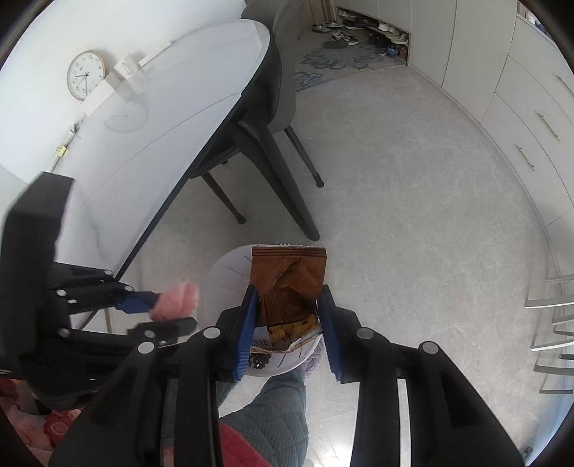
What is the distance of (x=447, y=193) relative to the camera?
33.21 inches

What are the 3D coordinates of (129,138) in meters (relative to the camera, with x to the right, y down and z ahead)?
(-0.283, -0.176, 0.295)

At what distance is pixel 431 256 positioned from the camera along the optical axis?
2.571 feet

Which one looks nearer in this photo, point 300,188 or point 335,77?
point 300,188

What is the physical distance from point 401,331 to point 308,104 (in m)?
1.325

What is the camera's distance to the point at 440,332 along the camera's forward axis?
0.676 metres

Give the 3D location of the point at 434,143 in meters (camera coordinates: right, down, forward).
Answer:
(0.813, -0.514, 0.940)

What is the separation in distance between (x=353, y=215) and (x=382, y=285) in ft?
1.046

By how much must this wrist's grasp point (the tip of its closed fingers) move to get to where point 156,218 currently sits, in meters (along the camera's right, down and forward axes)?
(-0.145, -0.057, 0.086)

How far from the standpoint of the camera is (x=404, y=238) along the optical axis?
2.749 feet

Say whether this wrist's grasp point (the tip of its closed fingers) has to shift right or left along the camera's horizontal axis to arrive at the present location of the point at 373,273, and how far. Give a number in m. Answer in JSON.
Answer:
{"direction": "right", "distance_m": 0.346}

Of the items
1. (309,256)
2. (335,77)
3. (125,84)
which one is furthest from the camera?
(335,77)

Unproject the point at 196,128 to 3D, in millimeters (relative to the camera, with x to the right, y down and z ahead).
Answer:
(-114, -138, 242)

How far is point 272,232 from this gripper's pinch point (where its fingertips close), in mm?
852

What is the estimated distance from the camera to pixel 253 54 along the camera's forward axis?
0.292m

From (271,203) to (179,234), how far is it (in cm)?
52.8

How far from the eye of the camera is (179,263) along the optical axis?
1044 mm

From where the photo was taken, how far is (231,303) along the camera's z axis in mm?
477

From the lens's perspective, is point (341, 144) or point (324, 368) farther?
point (341, 144)

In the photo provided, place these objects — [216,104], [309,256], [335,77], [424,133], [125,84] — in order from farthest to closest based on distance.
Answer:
[335,77] > [424,133] > [125,84] > [216,104] > [309,256]

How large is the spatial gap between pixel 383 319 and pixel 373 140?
0.872 metres

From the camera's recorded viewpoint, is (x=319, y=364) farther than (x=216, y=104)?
Yes

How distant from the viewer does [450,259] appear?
75.7cm

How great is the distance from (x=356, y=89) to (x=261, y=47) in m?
1.190

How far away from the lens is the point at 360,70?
124.8 centimetres

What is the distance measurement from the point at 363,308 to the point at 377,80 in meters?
1.474

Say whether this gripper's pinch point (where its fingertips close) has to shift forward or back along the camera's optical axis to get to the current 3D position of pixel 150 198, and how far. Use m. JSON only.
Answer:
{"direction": "forward", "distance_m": 0.093}
